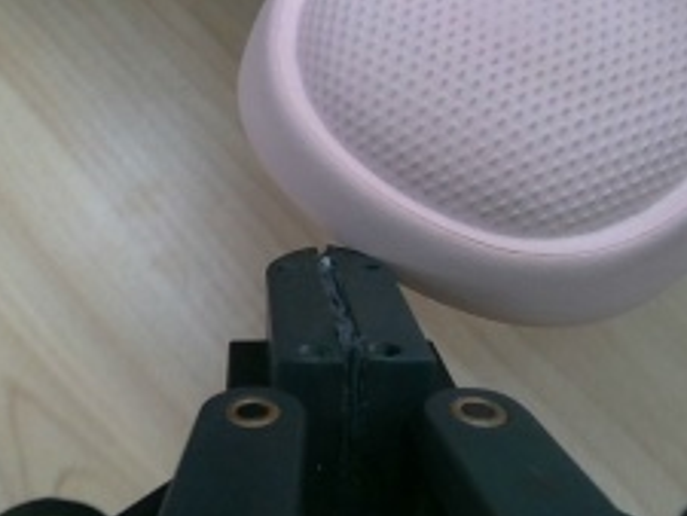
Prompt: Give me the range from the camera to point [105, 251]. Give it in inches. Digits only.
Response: 8.0

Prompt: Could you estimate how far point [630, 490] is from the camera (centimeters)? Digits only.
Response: 20.0

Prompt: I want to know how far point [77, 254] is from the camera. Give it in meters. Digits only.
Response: 0.201

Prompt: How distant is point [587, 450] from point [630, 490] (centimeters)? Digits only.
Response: 1.5

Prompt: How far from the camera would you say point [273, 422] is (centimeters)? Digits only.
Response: 7.0

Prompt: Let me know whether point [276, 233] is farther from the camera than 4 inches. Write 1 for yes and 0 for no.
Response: 1

